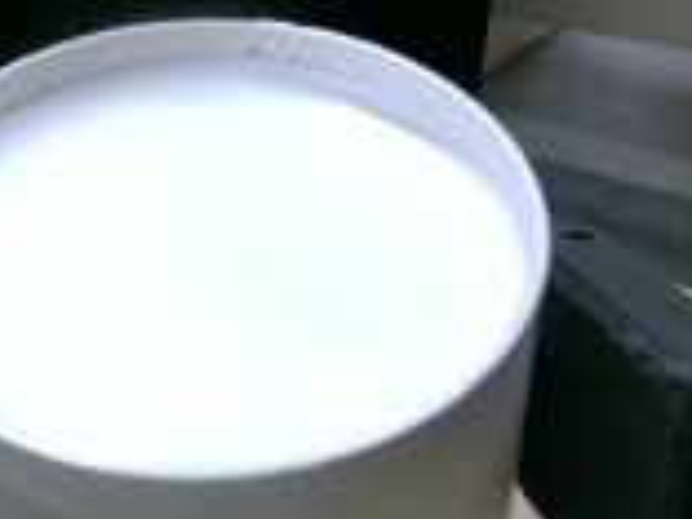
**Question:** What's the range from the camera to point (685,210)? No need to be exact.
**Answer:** Approx. 1.9 m

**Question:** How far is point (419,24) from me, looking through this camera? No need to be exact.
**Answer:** Approx. 1.4 m

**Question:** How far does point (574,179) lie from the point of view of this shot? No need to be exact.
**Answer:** Approx. 1.9 m

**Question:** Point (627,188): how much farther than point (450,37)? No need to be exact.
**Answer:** Approx. 0.4 m

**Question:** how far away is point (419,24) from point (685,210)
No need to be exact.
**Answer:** Approx. 0.7 m

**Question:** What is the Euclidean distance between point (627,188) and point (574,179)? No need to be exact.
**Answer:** Approx. 0.1 m

